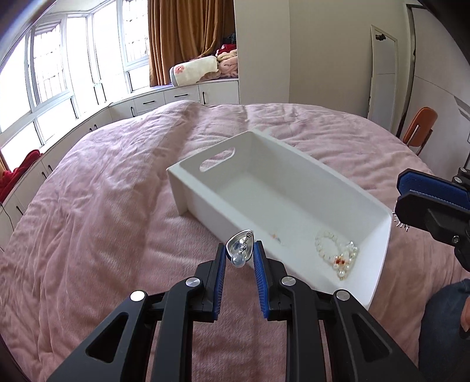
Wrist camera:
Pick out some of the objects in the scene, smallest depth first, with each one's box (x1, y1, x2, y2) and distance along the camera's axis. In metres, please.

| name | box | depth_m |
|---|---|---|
| white plastic tray | [167, 130, 392, 308] | 0.371 |
| white rolled blanket | [170, 56, 218, 87] | 1.276 |
| pink blanket | [218, 56, 238, 78] | 1.303 |
| white cabinet | [85, 108, 113, 131] | 1.391 |
| white cabinet | [198, 81, 239, 105] | 1.438 |
| white cabinet | [163, 85, 200, 104] | 1.442 |
| white cabinet | [134, 91, 165, 115] | 1.483 |
| white cabinet | [109, 99, 137, 122] | 1.490 |

